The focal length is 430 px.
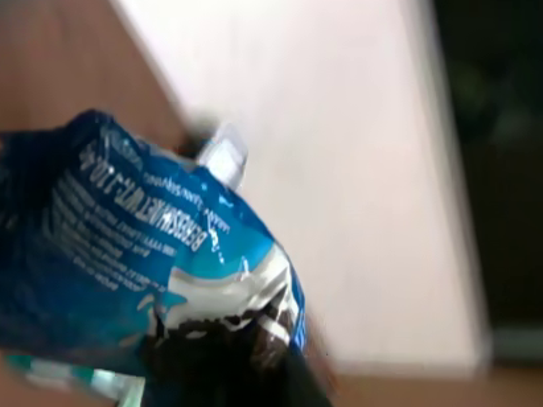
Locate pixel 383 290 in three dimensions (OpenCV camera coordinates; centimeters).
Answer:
(24.1, 18.8, 94.1)

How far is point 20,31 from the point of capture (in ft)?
1.46

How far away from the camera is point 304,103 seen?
64.7 centimetres

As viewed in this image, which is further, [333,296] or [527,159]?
[333,296]

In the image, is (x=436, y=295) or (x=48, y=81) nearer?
(x=48, y=81)

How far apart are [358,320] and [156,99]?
2.344 ft

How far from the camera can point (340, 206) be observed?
0.78 meters

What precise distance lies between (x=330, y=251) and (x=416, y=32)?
0.46 m

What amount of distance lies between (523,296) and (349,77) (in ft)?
2.12

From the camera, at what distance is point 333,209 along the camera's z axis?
79.3 centimetres

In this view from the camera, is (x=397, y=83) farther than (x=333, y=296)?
No

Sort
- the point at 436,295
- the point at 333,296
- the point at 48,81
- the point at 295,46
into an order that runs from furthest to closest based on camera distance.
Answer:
the point at 333,296, the point at 436,295, the point at 295,46, the point at 48,81

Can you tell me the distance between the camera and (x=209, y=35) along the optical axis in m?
0.60

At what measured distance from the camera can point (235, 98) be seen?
0.67m

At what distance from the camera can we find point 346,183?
741mm

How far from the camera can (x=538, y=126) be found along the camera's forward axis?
646 millimetres

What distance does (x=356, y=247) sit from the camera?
0.86 metres

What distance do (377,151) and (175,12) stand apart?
360 millimetres

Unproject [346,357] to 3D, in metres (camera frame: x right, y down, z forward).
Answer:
(0.210, 0.432, 1.207)

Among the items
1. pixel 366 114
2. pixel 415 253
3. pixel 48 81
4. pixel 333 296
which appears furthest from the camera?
pixel 333 296

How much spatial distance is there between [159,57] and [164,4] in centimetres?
8.3

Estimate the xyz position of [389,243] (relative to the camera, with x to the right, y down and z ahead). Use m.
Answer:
(0.221, 0.077, 0.826)

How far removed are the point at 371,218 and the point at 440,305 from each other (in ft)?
0.99
